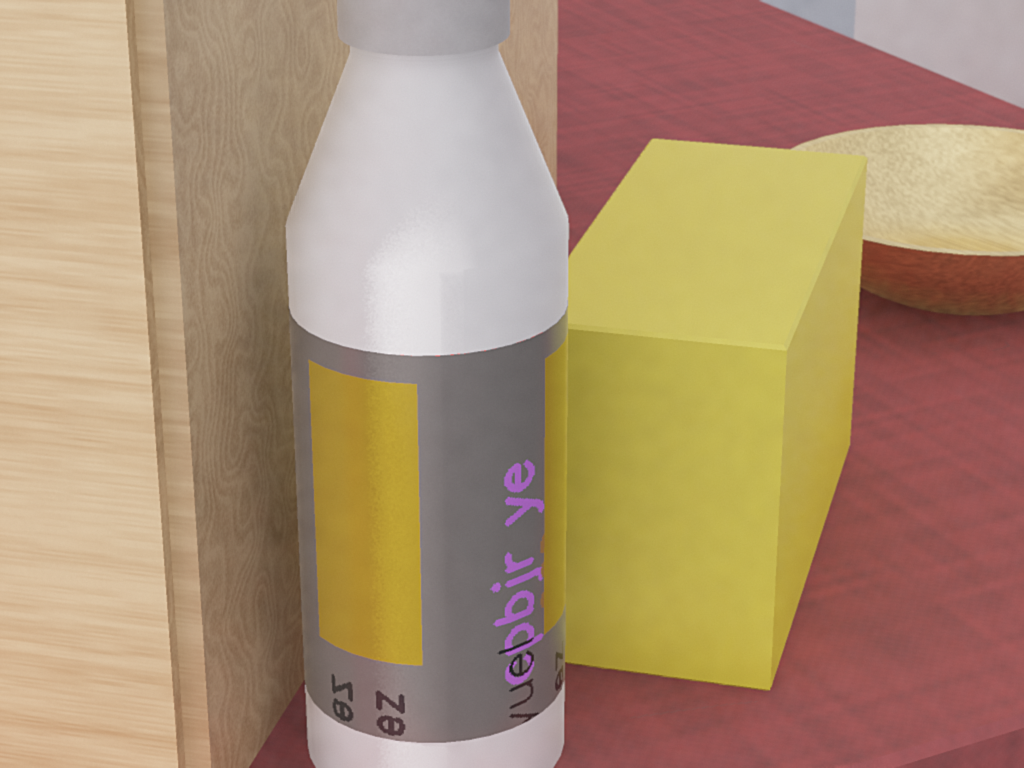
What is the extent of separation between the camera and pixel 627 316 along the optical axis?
463mm

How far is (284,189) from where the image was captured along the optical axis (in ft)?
1.451

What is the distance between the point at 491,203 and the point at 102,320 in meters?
0.069

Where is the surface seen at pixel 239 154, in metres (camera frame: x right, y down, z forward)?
(-0.049, -0.041, 0.416)

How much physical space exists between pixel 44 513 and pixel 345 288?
0.069 m

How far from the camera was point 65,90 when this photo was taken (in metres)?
0.381

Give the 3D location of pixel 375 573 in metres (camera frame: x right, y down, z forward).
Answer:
(-0.025, 0.034, 0.422)

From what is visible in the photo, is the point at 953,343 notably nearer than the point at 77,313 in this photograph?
No

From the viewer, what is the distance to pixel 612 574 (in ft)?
1.569

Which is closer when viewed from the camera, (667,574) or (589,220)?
(667,574)

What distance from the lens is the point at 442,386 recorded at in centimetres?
40.6

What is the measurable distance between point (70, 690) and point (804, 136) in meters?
0.458

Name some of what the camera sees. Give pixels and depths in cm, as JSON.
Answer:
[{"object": "bottle", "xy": [430, 403], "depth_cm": 40.7}]

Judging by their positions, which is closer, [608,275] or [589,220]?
[608,275]

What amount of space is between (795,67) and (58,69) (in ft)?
1.836

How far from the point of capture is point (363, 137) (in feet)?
1.310

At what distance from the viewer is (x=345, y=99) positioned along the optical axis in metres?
0.403

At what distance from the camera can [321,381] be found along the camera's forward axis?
41.4 centimetres
